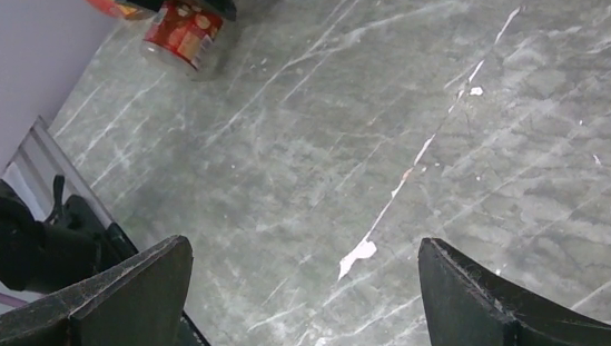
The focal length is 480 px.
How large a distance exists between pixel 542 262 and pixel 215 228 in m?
0.25

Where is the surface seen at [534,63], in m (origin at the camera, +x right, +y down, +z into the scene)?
(0.142, -0.067, 0.294)

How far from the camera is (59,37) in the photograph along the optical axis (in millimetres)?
638

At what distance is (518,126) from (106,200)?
41.0cm

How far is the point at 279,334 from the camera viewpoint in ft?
1.08

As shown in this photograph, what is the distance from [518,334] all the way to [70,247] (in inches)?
17.22

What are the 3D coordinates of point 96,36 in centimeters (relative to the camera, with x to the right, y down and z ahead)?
(-27.9, -18.3, 66.0)

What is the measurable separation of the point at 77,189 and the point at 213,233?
0.24 metres

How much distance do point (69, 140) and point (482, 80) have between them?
1.655 feet

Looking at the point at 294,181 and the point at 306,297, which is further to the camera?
the point at 294,181

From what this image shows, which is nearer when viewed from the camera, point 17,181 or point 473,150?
point 473,150

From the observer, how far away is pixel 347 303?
309mm

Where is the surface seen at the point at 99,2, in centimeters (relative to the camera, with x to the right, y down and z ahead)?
(-25.1, -20.7, 60.2)

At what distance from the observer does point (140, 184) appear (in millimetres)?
488

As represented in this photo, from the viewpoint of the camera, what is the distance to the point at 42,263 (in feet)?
1.34

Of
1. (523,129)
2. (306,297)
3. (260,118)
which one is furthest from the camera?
(260,118)

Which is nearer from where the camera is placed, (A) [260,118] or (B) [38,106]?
(A) [260,118]

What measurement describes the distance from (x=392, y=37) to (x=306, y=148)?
10.7 cm

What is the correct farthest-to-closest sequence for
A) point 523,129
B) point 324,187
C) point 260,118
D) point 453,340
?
point 260,118
point 324,187
point 523,129
point 453,340

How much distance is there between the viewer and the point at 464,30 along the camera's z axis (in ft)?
1.09

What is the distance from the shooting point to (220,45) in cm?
49.3

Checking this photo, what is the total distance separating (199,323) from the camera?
14.81 inches

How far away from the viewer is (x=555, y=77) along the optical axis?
0.28 m
